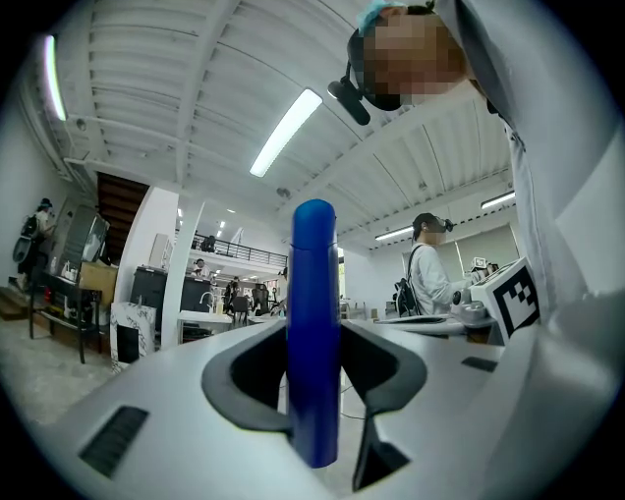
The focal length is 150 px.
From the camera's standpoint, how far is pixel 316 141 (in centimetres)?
154.1

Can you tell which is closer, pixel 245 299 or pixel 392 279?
pixel 245 299

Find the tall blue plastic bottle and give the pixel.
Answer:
(313, 333)

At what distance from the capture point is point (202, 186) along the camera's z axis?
6.731 ft

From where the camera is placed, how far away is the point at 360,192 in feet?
7.808

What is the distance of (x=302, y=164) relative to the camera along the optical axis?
188.1cm

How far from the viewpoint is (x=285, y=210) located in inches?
107.31

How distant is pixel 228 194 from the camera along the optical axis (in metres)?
2.344

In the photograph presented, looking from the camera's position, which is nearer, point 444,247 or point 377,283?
point 444,247

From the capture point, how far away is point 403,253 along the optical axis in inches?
168.70

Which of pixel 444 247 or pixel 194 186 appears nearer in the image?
pixel 194 186

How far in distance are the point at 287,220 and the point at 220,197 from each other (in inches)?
54.54

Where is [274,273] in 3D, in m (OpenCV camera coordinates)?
(-1.538, 0.963, 5.900)

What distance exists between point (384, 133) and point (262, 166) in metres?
1.411

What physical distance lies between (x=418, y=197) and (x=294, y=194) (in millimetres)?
2313

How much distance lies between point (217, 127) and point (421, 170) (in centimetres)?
278.6

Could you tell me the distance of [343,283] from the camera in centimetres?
577.9

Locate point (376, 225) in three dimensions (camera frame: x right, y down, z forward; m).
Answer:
(1.495, -0.572, 3.270)
